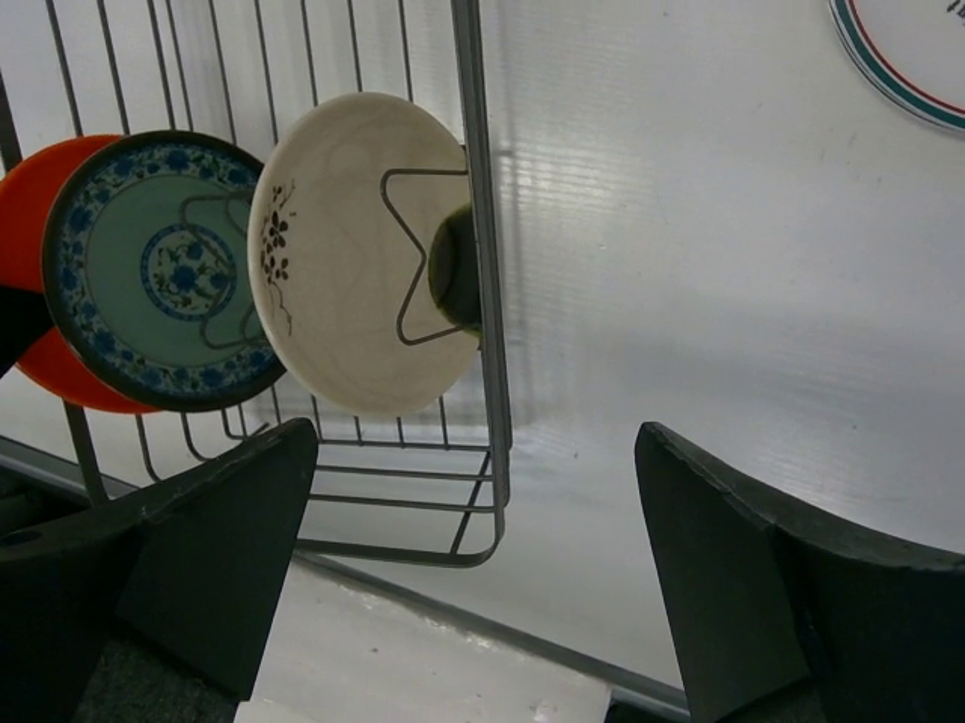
Prompt: Suppose someone pokes the teal plate at (145,274) so it slides left in the picture; does it go away from the centre or toward the centre of the frame?
Response: Away from the centre.

Prompt: To push the teal plate at (145,274) off the farther of the photo's left and right edges, which side of it do I poke, right or left?
Response: Left.

